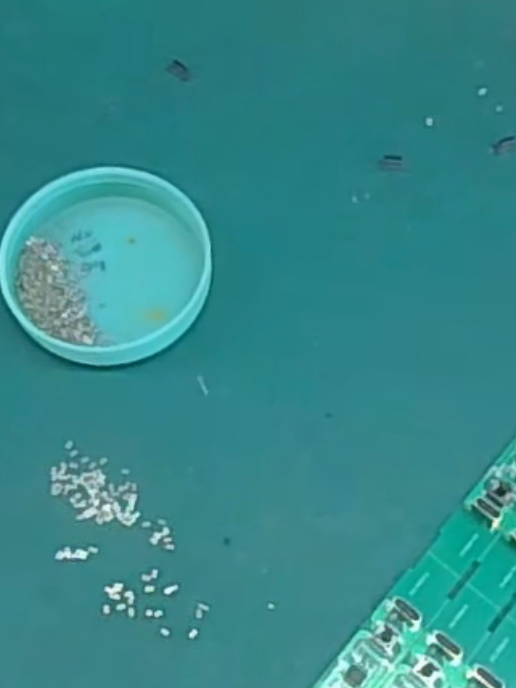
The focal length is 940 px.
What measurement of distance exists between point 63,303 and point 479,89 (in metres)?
0.168

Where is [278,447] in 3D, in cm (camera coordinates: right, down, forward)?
(0.6, 3.2, 28.8)

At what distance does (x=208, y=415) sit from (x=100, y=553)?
53 millimetres

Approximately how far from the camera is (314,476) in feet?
0.930

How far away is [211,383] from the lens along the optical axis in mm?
296

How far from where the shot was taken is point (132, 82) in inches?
13.66

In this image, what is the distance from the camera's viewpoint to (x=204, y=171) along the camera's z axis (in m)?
0.328

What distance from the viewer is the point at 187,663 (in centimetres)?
26.0

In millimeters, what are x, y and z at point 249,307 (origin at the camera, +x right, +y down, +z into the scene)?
(-3, -12, 307)

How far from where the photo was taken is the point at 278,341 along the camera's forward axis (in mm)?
302

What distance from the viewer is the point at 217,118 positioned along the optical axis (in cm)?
34.0

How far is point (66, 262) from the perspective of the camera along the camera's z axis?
12.28 inches

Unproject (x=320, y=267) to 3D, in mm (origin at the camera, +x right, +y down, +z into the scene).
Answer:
(21, -25, 312)

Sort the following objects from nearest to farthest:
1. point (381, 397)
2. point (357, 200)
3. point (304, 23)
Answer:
point (381, 397) → point (357, 200) → point (304, 23)

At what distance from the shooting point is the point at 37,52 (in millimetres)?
352

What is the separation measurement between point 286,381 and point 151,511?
0.058 meters

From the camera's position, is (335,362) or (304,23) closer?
(335,362)

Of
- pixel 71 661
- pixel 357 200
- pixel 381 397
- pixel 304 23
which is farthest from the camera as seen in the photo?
pixel 304 23

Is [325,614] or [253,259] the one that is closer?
[325,614]

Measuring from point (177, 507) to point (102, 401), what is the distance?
41 millimetres

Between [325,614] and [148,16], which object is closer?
[325,614]

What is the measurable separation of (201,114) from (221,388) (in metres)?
0.105
